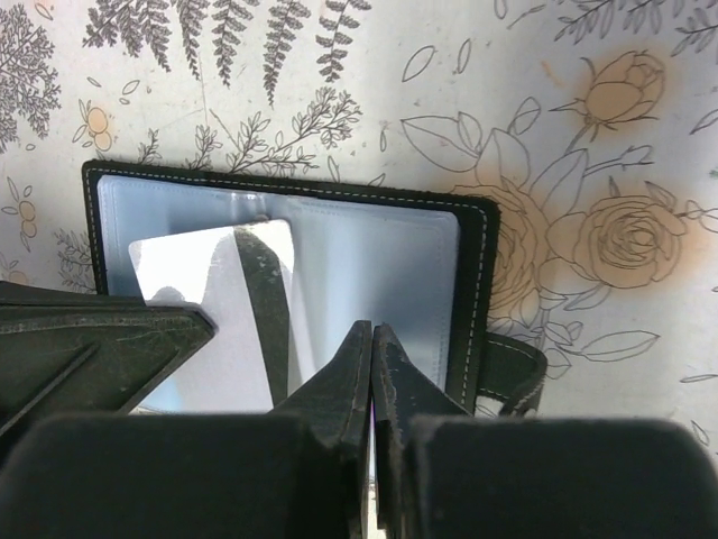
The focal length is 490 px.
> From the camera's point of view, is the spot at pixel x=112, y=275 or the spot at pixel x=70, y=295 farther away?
The spot at pixel x=112, y=275.
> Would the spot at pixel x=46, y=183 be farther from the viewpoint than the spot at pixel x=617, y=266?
Yes.
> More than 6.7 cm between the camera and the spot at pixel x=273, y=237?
Yes.
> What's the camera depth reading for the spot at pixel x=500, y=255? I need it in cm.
14.4 cm.
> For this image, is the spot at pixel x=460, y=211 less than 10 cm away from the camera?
No.
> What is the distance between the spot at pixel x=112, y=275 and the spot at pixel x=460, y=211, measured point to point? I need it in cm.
14.4 cm.
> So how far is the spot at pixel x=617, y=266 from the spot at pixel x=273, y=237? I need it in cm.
10.7 cm.
